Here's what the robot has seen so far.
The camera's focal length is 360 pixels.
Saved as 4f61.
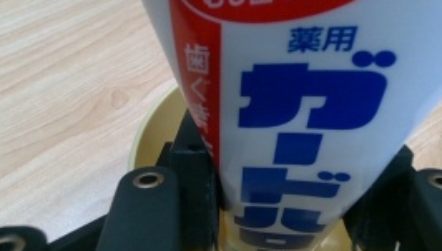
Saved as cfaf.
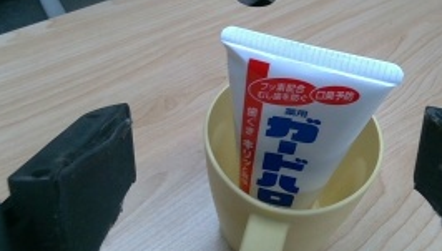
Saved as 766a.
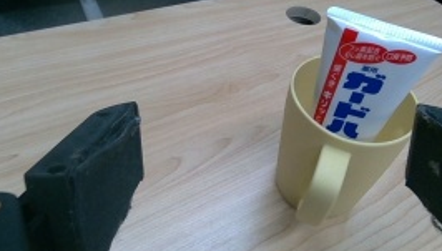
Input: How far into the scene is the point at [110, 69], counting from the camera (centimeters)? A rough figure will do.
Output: 38 cm
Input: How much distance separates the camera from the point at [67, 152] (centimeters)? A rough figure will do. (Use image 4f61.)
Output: 22 cm
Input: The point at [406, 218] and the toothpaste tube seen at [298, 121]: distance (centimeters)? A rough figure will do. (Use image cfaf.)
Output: 17 cm
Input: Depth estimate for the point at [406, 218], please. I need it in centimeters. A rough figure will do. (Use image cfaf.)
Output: 25 cm
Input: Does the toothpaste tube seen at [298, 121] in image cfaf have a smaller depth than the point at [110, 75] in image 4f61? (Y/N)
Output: Y
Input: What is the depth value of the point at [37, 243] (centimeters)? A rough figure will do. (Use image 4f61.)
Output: 6 cm
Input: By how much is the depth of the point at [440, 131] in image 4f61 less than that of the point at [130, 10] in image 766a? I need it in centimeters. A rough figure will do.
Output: 135 cm
